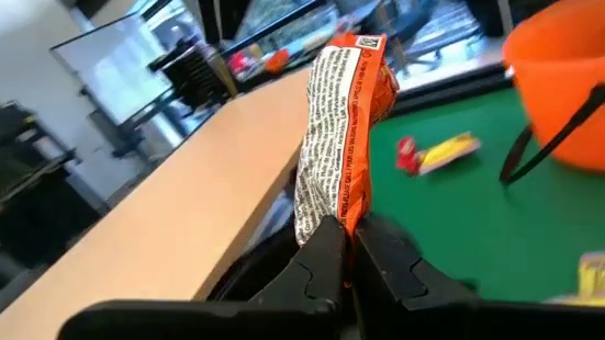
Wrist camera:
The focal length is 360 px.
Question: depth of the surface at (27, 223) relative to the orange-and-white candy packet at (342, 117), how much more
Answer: Approx. 218.1 cm

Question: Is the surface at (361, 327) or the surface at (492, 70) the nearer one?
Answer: The surface at (361, 327)

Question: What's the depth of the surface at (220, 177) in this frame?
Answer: Approx. 84.6 cm

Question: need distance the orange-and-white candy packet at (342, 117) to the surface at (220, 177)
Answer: Approx. 76.5 cm

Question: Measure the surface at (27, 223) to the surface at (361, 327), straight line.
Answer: Approx. 287.1 cm

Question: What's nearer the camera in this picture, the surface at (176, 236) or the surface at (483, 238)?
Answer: The surface at (483, 238)

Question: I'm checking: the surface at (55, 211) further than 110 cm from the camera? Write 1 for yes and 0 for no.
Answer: 1

